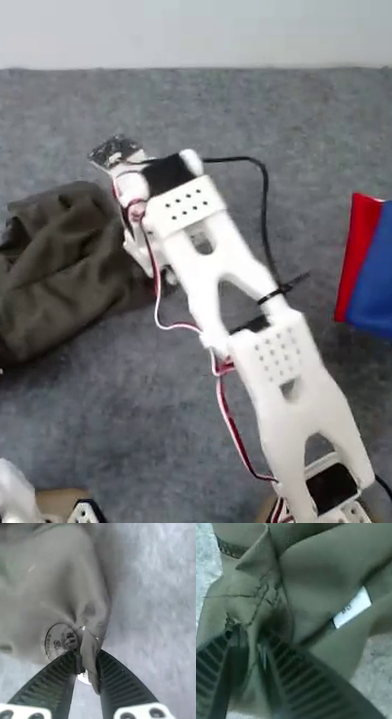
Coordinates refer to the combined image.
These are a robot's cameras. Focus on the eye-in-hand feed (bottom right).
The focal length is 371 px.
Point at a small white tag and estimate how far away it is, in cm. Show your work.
Pixel: (351, 608)
Edges: (336, 629), (367, 594)
Apparent span = sqrt((367 - 336)^2 + (629 - 594)^2) = 47 px
True span: about 1.8 cm
Distance = focal length * true span / apparent span = 371 * 1.8 / 47 = 14.2 cm
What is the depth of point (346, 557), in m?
0.135
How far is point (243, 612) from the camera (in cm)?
12.7
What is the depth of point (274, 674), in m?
0.103
